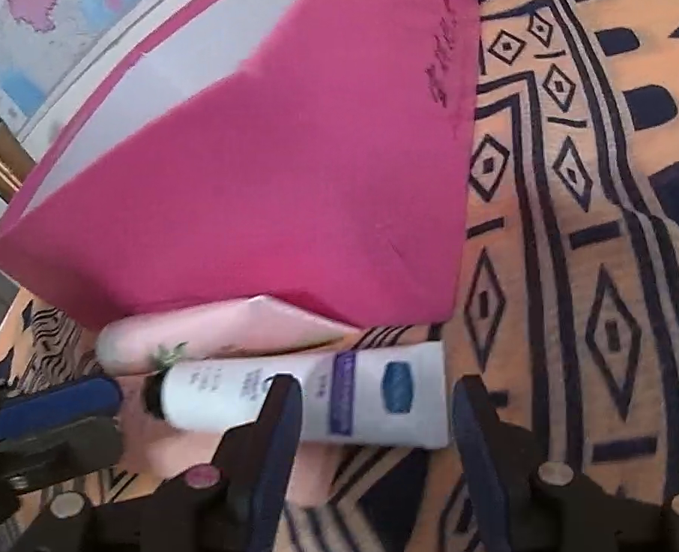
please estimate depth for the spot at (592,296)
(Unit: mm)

124 millimeters.

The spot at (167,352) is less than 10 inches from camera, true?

Yep.

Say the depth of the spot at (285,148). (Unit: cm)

9.9 centimeters.

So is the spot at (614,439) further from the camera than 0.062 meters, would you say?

Yep.

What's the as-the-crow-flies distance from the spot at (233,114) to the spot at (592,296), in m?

0.111 meters.

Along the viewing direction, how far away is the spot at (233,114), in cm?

9.4 centimeters.

